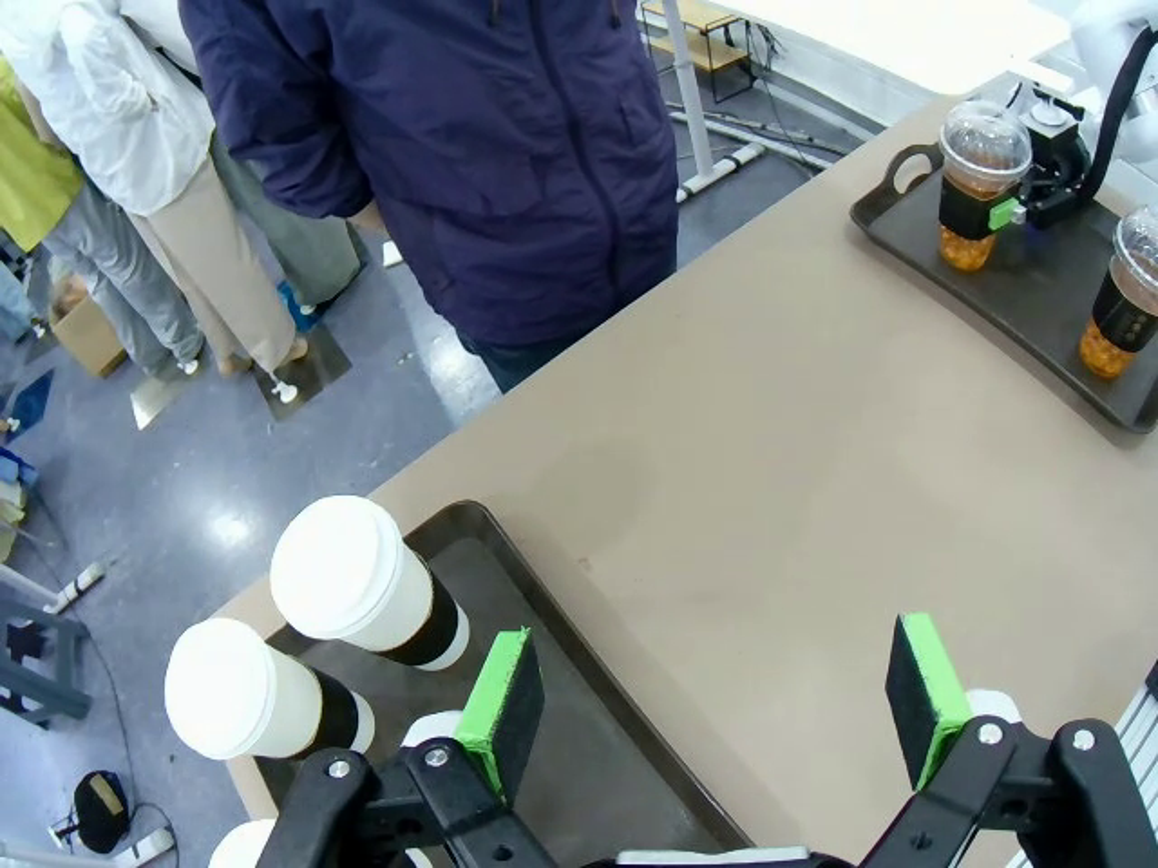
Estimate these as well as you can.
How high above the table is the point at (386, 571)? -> 15.1 centimeters
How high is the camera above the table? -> 48.2 centimeters
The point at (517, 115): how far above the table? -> 20.1 centimeters
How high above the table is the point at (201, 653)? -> 17.2 centimeters
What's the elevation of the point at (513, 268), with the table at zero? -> 3.9 centimeters
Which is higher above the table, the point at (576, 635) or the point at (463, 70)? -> the point at (463, 70)
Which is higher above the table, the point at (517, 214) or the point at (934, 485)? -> the point at (517, 214)
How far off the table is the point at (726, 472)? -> 0.0 centimeters
